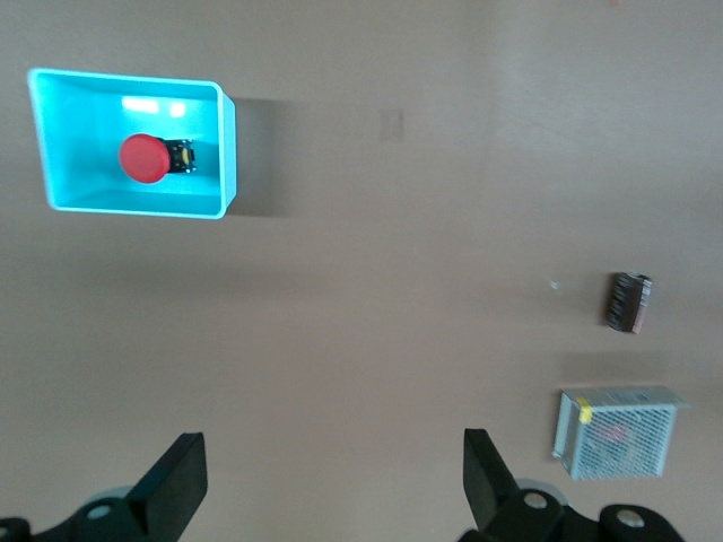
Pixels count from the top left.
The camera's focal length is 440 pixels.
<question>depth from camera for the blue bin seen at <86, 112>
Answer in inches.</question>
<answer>15.5 inches</answer>
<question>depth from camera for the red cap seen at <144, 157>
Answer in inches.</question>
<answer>13.9 inches</answer>
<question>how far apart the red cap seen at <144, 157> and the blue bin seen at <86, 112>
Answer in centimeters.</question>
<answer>10.0 centimeters</answer>
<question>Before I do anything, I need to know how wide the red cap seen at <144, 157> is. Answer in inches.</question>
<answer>1.5 inches</answer>
